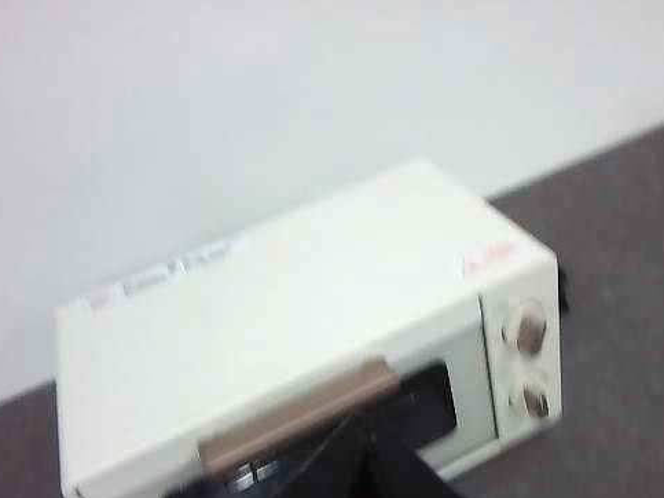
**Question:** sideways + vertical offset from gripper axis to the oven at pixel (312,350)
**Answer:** left by 0.037 m; down by 0.105 m

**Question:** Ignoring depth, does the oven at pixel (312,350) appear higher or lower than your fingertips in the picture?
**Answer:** higher

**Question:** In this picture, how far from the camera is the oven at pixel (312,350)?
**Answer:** 0.425 m

